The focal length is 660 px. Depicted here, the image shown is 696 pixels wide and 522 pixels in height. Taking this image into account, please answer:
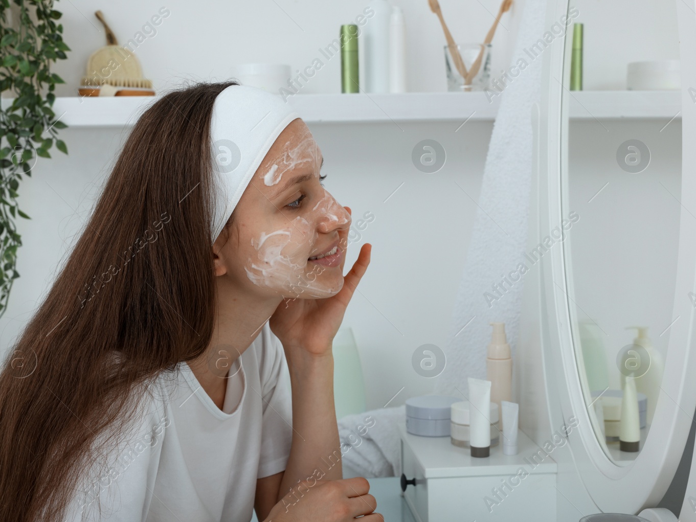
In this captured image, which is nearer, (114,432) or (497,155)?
(114,432)

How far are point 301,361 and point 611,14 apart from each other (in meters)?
0.57

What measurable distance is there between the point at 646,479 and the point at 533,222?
16.6 inches

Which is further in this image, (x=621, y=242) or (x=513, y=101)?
(x=513, y=101)

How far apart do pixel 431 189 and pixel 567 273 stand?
2.15 ft

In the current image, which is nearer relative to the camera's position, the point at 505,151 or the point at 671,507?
the point at 671,507

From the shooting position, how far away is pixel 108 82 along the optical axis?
1284 millimetres

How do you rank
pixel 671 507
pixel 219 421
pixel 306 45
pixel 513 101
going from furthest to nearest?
pixel 306 45, pixel 513 101, pixel 219 421, pixel 671 507

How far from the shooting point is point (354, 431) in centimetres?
124

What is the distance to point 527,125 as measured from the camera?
3.46 feet

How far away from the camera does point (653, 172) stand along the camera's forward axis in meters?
0.59

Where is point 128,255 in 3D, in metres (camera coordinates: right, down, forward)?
(-0.23, -0.01, 0.67)

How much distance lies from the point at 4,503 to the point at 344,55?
98cm

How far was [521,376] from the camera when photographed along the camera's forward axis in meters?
1.02

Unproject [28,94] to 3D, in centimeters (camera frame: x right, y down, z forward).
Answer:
(-60, -31, 122)

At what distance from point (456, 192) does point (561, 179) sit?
0.61 metres

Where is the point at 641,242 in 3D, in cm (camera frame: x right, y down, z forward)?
(27, -2, 63)

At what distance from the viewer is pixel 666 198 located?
566 mm

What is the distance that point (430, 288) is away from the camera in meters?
1.48

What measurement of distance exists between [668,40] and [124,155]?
1.75 feet

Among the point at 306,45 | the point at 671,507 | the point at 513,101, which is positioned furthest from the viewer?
the point at 306,45

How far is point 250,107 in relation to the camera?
70 centimetres

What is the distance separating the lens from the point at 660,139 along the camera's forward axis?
0.57m
